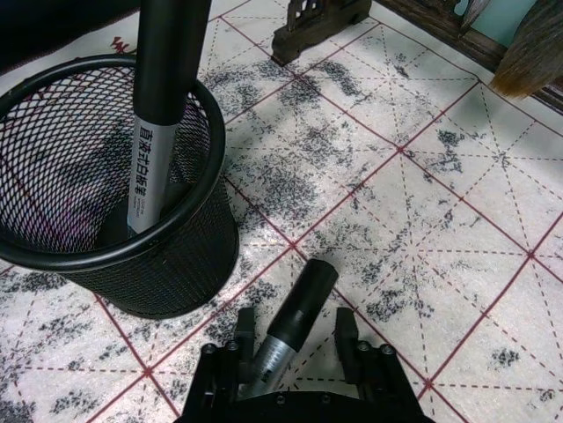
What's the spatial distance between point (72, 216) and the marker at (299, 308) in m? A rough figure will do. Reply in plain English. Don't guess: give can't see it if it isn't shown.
Estimated: 0.13 m.
